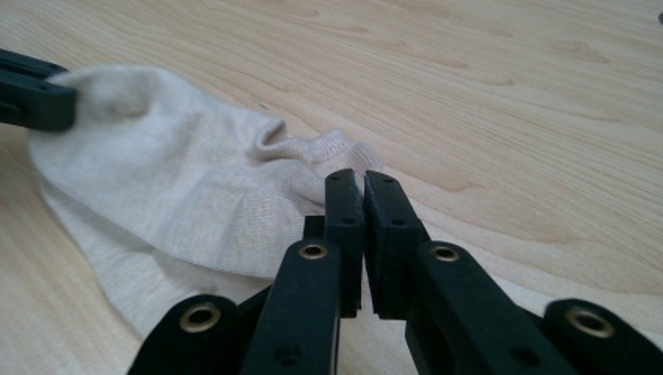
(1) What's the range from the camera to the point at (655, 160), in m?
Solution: 0.186 metres
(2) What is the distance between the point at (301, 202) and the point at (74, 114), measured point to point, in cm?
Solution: 12.3 centimetres
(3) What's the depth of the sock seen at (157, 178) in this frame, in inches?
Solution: 6.6 inches
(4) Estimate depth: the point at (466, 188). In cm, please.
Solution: 17.9 centimetres
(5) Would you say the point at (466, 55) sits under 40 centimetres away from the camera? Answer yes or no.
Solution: yes
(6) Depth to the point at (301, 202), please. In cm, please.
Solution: 13.0 centimetres
